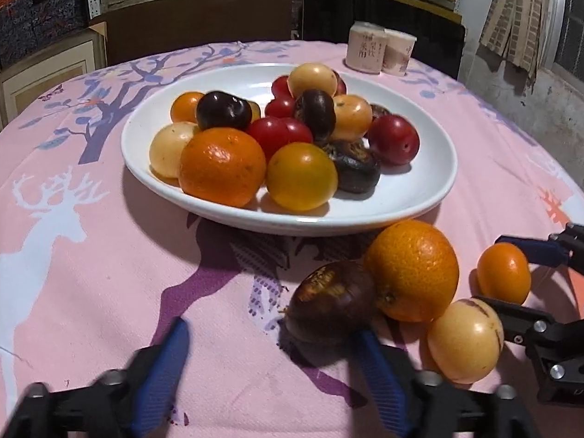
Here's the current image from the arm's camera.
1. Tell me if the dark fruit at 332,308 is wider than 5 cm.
nope
